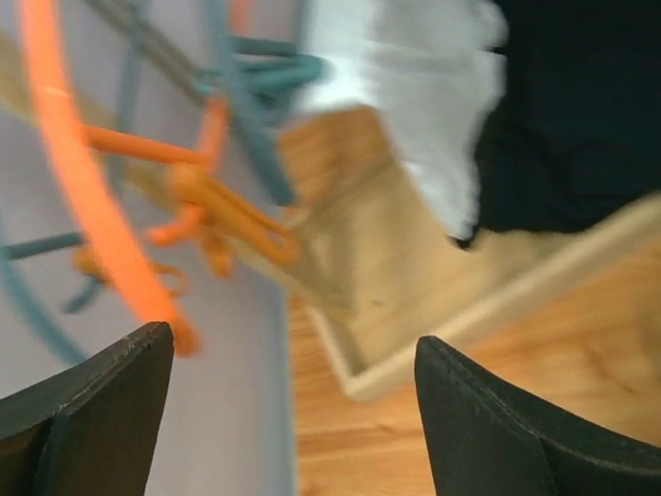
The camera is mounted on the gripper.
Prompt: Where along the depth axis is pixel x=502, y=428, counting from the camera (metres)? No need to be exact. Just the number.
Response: 0.09

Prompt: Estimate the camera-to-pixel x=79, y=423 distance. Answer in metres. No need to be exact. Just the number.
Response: 0.08

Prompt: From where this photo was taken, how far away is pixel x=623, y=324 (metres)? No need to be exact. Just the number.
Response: 0.50

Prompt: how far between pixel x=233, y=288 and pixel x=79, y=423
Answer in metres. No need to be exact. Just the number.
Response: 0.57

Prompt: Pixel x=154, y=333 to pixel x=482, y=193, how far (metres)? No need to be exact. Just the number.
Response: 0.51

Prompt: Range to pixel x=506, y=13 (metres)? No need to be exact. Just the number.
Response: 0.54

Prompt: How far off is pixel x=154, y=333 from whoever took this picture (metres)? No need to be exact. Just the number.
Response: 0.13

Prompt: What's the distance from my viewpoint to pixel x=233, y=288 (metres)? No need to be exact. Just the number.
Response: 0.65

